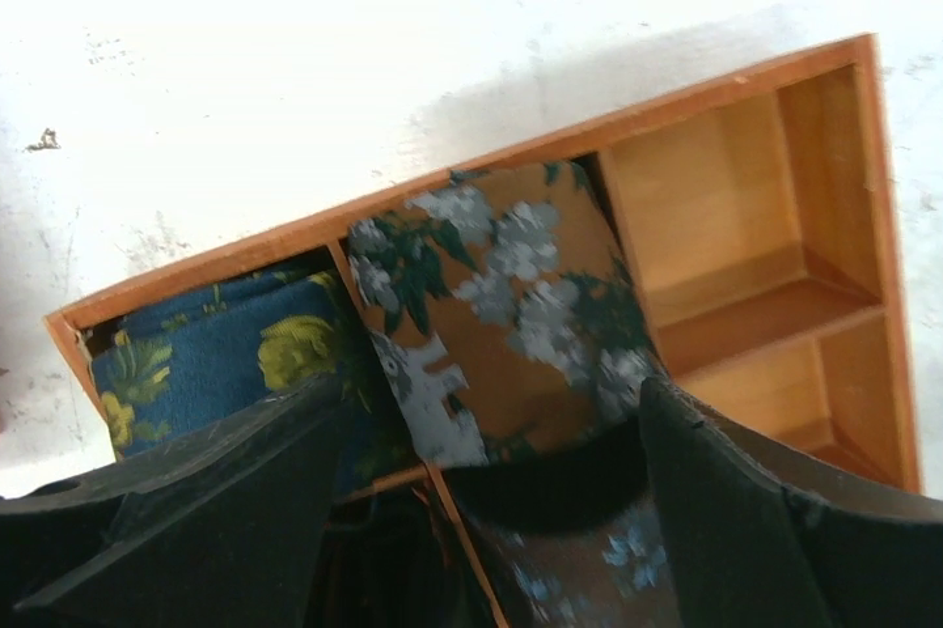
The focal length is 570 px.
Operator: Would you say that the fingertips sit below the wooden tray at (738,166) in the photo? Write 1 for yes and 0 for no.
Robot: 1
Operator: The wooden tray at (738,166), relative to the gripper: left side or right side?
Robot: right
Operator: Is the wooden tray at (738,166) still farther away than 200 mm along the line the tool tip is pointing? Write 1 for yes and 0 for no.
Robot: 0
